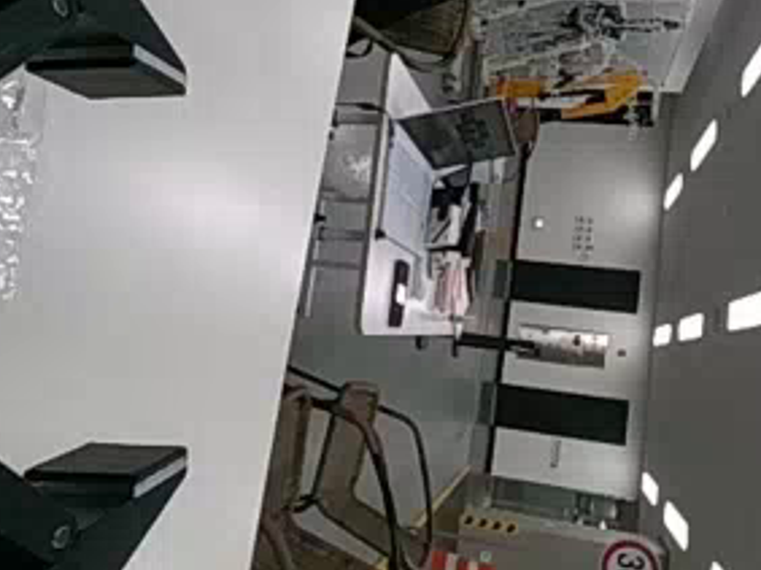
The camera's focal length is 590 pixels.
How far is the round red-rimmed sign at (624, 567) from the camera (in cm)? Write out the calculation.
True span ≈ 41.3 cm
Endpoints: (603, 567), (659, 567)
Span in pixels = 659 - 603 = 56 px
Depth = focal length · true span / span in pixels = 590 · 41.3 / 56 = 435.1 cm
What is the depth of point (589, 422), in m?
9.267
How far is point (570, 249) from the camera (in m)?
9.302
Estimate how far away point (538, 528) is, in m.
7.569
